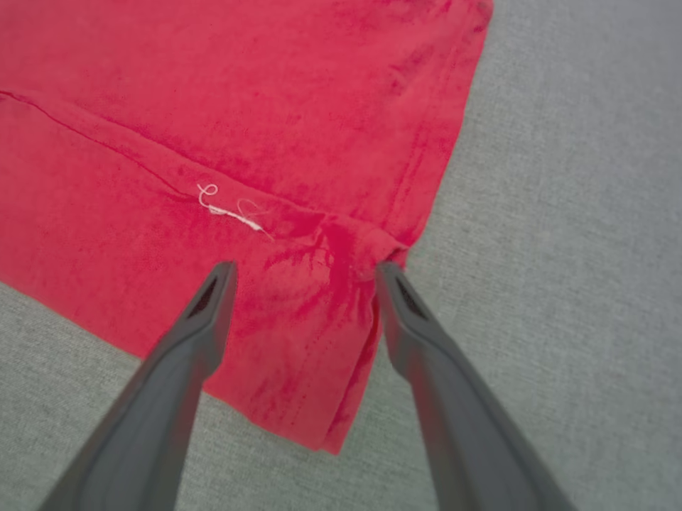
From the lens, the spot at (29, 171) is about 144 mm away.
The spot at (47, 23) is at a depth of 164 mm.
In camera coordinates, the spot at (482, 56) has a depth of 200 mm.
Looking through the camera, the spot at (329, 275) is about 149 mm away.
